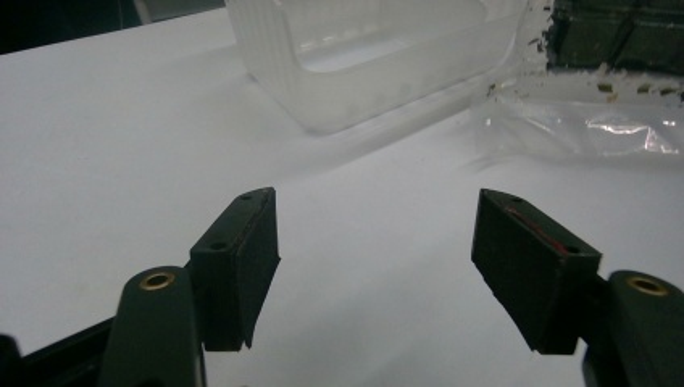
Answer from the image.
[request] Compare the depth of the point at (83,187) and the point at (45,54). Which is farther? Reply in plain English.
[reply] Between the point at (45,54) and the point at (83,187), the one that lies farther from the camera is the point at (45,54).
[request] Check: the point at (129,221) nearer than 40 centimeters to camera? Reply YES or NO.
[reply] YES
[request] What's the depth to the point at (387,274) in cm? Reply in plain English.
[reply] The depth of the point at (387,274) is 17.9 centimeters.
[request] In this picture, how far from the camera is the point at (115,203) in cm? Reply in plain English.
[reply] The estimated depth of the point at (115,203) from the camera is 20.7 centimeters.
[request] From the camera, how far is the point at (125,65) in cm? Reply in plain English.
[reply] The distance between the lens and the point at (125,65) is 32.1 centimeters.
